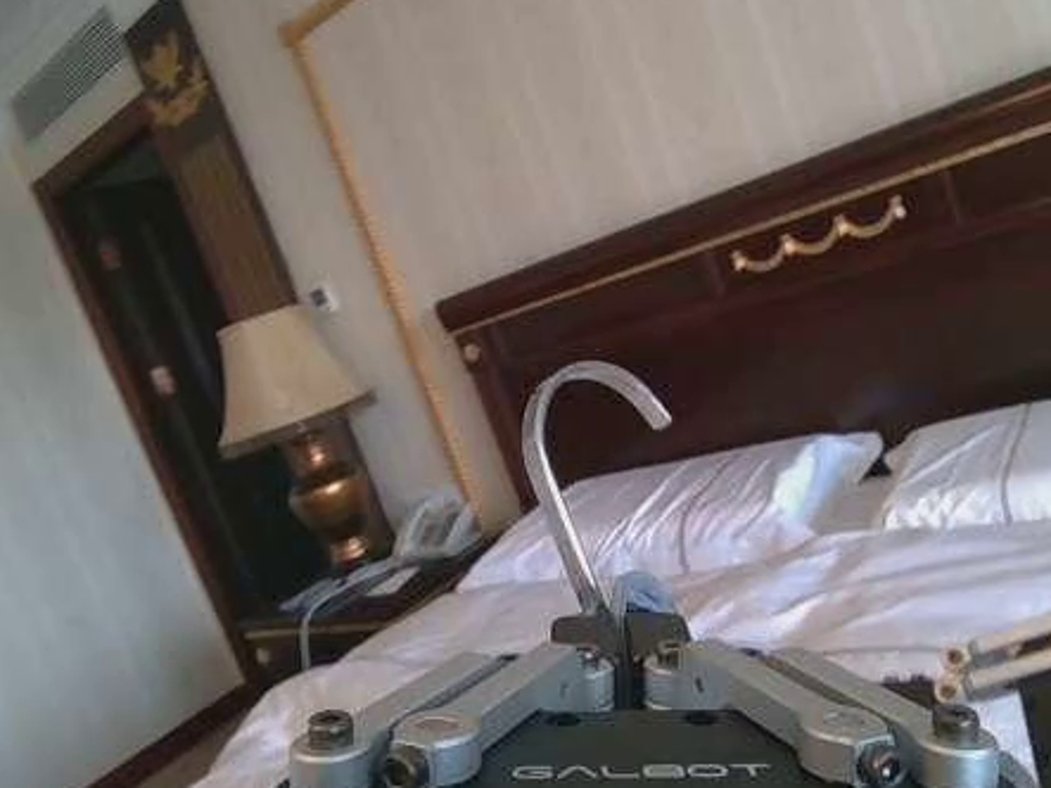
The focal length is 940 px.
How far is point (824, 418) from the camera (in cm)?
192.5
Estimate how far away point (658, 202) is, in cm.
202.4
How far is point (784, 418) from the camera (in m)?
1.98
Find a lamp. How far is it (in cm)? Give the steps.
Pixel: (290, 390)
Edge pixels: (278, 308), (306, 525)
Size in pixels = √((306 − 278)² + (525 − 308)²) = 219 px
True size ≈ 59.6 cm
Distance from the camera = focal length × true size / size in pixels = 940 × 59.6 / 219 = 255.8 cm
